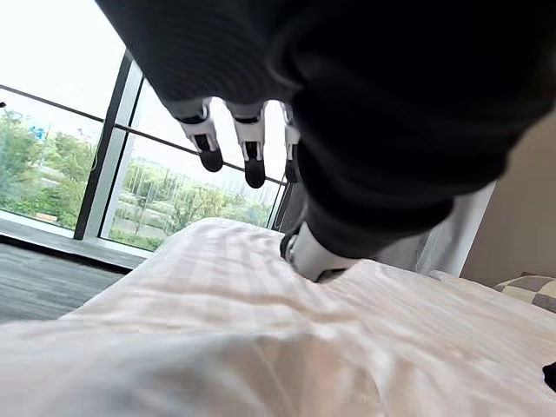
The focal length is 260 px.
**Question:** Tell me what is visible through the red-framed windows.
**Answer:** Greenery, but the frames are dark, not red.

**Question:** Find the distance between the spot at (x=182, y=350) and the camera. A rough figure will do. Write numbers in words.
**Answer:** one hundred sixty-three millimetres

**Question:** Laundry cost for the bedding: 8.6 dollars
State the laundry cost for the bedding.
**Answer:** 8.6 dollars

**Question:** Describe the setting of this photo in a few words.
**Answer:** A bedroom, over a bed with pale bedding.

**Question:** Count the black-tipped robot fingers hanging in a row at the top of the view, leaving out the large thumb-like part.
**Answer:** Three.

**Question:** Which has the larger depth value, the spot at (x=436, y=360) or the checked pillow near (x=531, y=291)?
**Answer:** the checked pillow near (x=531, y=291)

